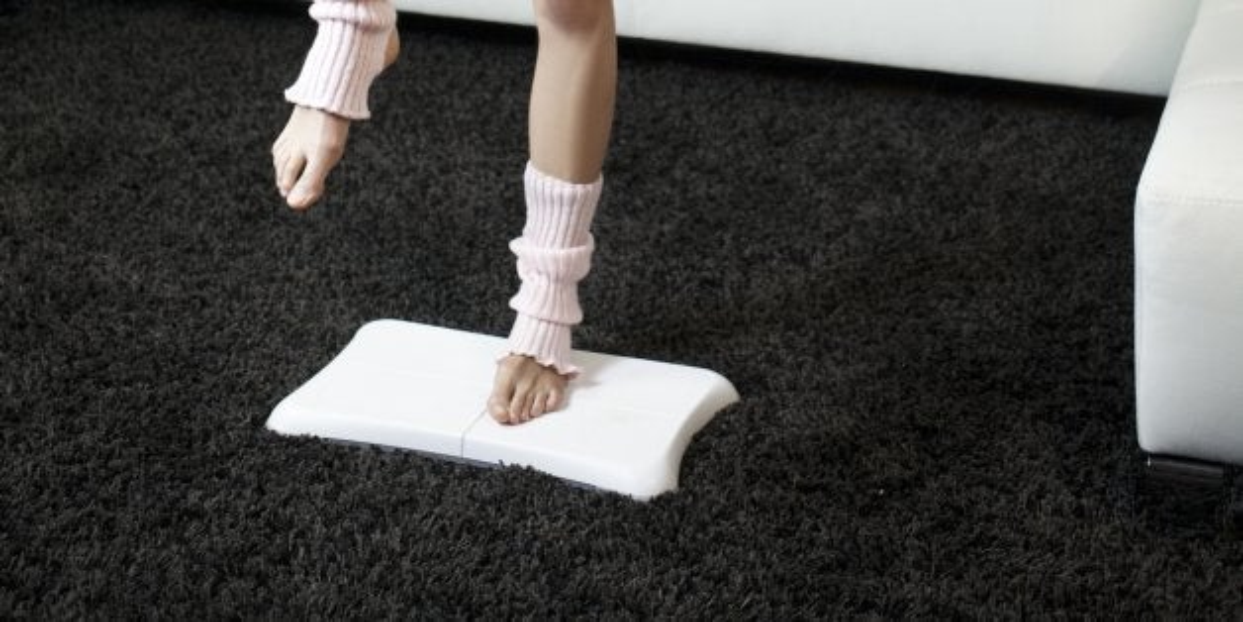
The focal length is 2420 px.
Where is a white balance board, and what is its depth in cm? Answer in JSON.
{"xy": [458, 422], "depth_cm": 262.7}
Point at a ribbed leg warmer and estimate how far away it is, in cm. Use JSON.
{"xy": [553, 266], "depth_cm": 265.3}
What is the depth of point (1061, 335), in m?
2.90
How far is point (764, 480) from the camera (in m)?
2.59
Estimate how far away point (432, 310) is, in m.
2.95
